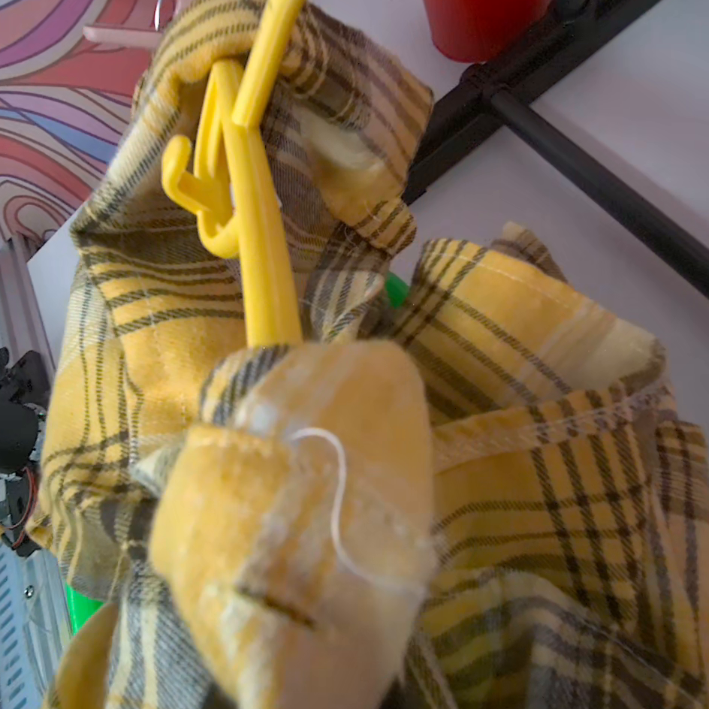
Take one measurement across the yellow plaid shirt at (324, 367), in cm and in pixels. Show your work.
Physical size ≈ 18.3 cm
Edge pixels: (59, 367), (665, 367)
Size in pixels = 665 - 59 = 606 px
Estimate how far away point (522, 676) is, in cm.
8.4
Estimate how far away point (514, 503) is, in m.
0.161
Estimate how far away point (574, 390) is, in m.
0.162
